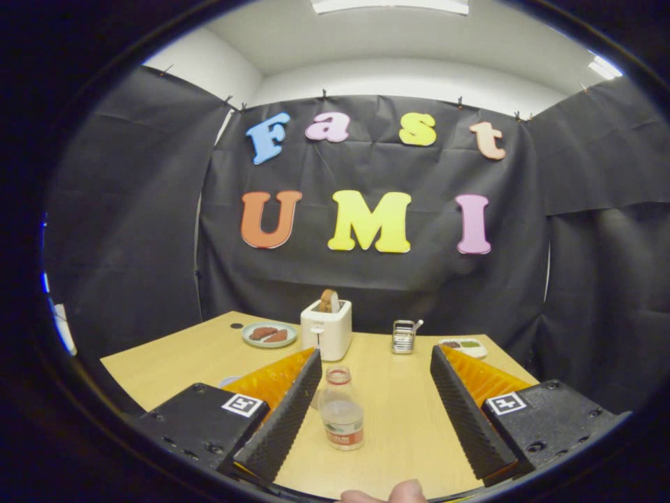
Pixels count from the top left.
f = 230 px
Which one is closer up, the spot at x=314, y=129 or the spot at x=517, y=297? The spot at x=517, y=297
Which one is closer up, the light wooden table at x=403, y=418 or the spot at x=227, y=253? The light wooden table at x=403, y=418
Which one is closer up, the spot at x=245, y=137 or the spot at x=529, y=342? The spot at x=529, y=342
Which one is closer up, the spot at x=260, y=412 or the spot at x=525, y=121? The spot at x=260, y=412
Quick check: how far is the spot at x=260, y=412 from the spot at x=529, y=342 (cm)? 121 cm
